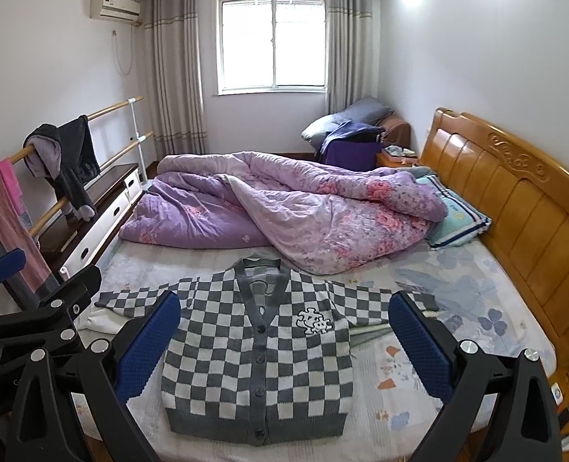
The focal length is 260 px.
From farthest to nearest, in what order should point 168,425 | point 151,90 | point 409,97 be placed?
point 151,90
point 409,97
point 168,425

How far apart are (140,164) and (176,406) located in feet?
8.75

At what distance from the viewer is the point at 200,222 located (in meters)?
1.17

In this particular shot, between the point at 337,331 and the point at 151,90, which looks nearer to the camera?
the point at 337,331

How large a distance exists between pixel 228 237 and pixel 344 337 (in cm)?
64.9

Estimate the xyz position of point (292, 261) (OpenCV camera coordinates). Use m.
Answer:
(0.031, 0.126, 1.062)

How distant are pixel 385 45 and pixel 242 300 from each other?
3.23 m

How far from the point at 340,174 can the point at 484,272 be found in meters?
0.93

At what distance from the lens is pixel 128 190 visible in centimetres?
216.6

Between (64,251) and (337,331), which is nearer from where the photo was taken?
(337,331)

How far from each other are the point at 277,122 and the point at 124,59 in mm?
2180

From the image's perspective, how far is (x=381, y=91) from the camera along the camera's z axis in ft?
9.15

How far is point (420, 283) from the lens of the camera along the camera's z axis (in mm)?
960

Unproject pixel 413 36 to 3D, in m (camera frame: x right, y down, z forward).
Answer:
(1.269, -1.880, 1.746)

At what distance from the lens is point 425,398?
1.868ft

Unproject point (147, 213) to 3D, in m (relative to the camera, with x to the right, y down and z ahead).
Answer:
(-0.710, -0.088, 1.205)

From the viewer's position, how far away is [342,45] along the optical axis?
2474 mm

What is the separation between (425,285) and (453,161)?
3.218 ft

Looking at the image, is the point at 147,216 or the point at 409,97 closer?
the point at 147,216

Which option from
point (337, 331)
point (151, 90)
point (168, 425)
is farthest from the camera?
point (151, 90)

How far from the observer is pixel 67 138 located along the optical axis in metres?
1.26

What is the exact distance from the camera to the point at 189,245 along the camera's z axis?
44.01 inches

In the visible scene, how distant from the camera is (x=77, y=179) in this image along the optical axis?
135.0 cm
